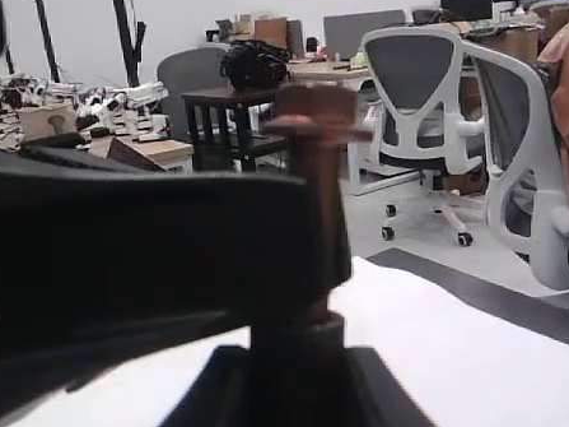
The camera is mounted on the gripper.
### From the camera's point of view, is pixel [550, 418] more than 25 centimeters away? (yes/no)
yes

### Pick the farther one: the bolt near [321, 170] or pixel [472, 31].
pixel [472, 31]

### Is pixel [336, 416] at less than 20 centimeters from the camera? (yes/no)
yes

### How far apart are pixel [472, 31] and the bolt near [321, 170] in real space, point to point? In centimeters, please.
361.8 centimeters

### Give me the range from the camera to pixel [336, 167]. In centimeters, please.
11.5 centimeters

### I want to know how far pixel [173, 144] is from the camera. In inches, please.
76.8 inches

